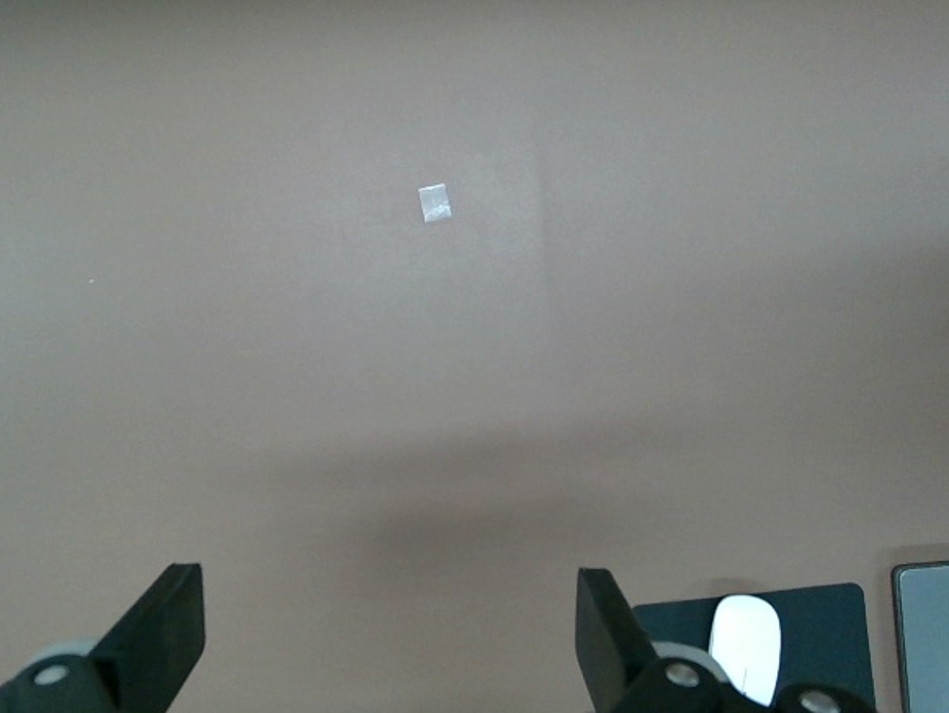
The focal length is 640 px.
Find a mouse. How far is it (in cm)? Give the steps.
Position in the image: (745, 645)
Edges: (709, 646), (779, 651)
Apparent size = sqrt((779 - 709)^2 + (651 - 646)^2) = 70 px
True size ≈ 5.8 cm
Depth = focal length * true size / apparent size = 640 * 5.8 / 70 = 53.0 cm
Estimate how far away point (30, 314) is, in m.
0.58
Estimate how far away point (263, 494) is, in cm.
57.8
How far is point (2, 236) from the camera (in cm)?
57.8
